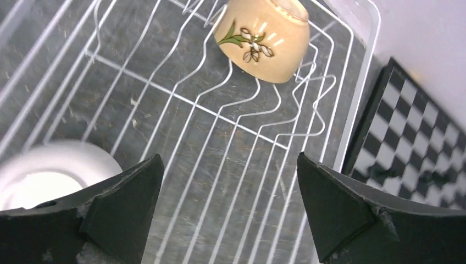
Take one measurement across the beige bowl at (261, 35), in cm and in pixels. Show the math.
Actual size ≈ 9.9 cm
Opposite edges: (216, 41), (308, 41)
Apparent size = 308 - 216 = 92 px
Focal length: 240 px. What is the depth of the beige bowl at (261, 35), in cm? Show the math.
Distance = focal length * actual size / apparent size = 240 * 9.9 / 92 = 25.8 cm
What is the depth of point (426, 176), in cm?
43.1
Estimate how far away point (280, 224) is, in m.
0.342
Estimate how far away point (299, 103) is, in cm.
37.6
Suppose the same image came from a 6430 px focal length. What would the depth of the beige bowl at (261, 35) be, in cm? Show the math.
Distance = focal length * actual size / apparent size = 6430 * 9.9 / 92 = 691.9 cm
